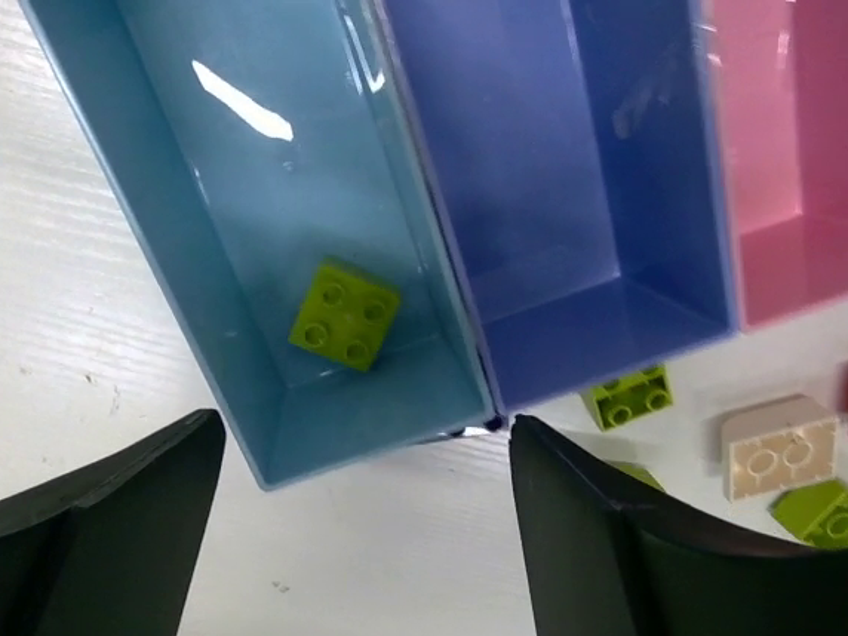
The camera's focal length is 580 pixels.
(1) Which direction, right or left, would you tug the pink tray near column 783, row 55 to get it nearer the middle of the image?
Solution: Left.
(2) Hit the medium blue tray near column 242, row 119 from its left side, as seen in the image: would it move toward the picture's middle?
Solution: Yes.
